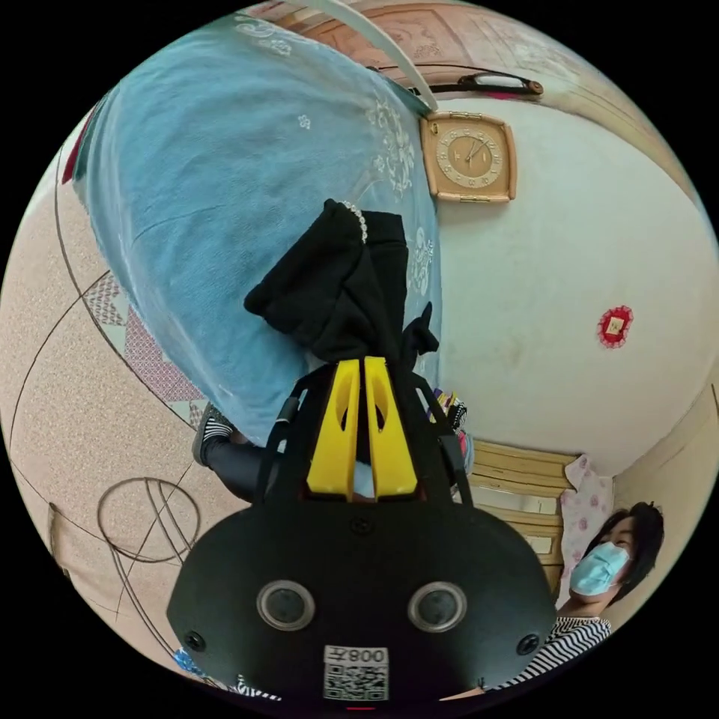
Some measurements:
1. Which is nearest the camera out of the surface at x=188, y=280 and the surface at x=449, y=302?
surface at x=188, y=280
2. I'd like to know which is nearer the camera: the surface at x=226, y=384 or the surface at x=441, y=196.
surface at x=226, y=384
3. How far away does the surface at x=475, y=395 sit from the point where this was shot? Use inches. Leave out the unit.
61.0
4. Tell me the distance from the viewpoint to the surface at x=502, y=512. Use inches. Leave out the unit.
55.7
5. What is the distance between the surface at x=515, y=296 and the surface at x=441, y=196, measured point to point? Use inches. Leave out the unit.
24.6
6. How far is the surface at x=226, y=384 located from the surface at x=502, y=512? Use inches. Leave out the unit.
92.5
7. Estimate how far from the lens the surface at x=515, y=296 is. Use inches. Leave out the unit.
34.9
